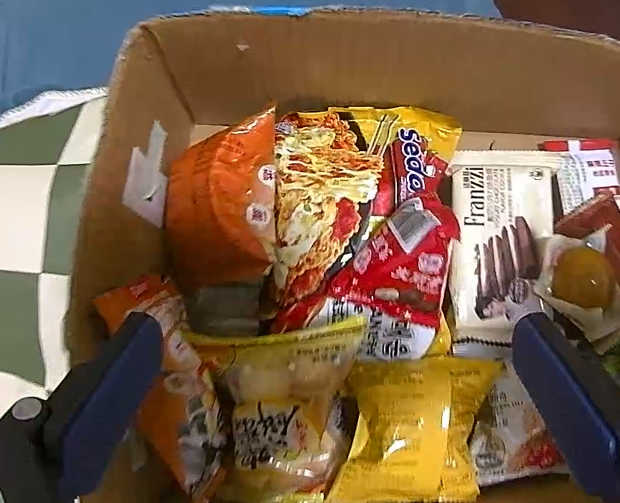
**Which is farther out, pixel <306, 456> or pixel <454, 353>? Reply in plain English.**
That would be pixel <454, 353>.

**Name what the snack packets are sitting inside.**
A cardboard box

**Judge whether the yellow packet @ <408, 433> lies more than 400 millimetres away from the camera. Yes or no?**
No

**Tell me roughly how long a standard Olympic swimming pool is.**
A standard Olympic swimming pool is 50 metres long.

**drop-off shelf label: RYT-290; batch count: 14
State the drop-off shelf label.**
RYT-290

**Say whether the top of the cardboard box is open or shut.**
Open

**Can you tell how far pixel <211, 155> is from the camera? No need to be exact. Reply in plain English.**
It's 212 millimetres away.

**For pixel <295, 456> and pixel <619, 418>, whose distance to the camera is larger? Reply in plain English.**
The farther one is pixel <295, 456>.

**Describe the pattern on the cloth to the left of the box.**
Green and white checks

